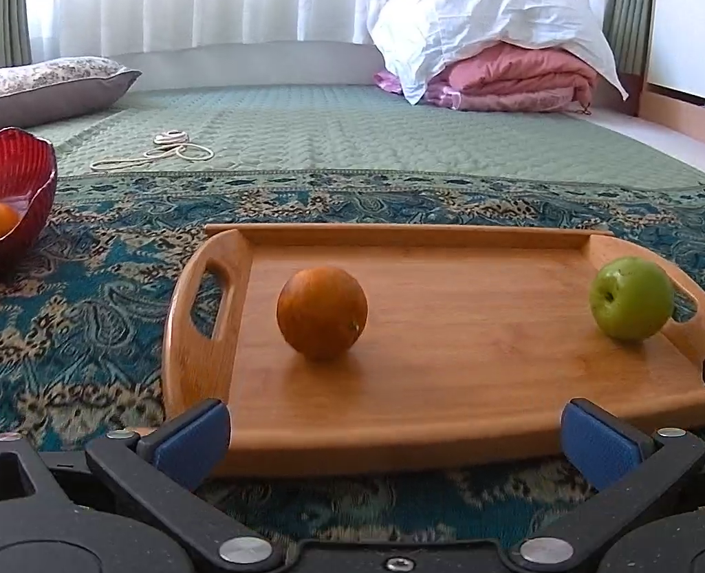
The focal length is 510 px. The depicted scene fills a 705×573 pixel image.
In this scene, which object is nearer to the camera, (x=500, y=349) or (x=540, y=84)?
(x=500, y=349)

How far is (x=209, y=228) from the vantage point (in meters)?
0.420

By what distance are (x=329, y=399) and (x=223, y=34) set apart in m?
1.562

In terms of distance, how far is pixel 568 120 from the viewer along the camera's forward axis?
129.7 centimetres

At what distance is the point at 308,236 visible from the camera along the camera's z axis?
42.9 centimetres

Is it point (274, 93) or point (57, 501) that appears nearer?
point (57, 501)

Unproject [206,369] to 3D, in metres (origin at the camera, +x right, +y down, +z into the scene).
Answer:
(-0.077, 0.044, 0.262)

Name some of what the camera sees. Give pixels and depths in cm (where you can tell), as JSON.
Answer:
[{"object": "green apple", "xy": [631, 298], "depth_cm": 29.3}, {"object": "wooden tray", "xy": [471, 395], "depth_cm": 27.1}, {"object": "red bowl", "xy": [24, 166], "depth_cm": 45.7}, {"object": "pillow", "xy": [17, 94], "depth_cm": 100.6}, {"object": "cord", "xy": [161, 153]}, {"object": "orange", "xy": [321, 312], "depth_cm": 27.1}]

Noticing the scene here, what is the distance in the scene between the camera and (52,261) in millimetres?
401

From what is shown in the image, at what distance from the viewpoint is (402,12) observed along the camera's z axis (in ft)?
4.459

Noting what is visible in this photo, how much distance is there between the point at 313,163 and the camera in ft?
2.322

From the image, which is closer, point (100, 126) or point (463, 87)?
point (100, 126)

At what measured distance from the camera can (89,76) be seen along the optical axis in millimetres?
1115

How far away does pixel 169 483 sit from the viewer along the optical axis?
79 millimetres

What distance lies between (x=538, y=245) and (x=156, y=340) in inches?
13.20

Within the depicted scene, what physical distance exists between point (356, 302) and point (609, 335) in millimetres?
174

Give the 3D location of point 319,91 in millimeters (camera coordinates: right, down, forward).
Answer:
(-108, -593, 1493)

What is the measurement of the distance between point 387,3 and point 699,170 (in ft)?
3.499
